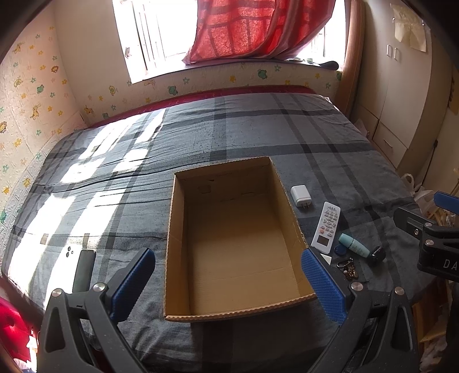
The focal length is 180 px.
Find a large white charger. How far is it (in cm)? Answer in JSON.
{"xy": [300, 195], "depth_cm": 41.6}
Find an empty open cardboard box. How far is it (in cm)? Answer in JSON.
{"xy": [172, 229], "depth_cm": 29.7}
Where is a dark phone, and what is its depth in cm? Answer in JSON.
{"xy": [84, 265], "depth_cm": 35.2}
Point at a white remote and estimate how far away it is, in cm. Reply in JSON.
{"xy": [326, 227], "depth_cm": 35.6}
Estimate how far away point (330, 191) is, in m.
0.432
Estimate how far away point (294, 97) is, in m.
0.840
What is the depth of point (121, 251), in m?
0.387
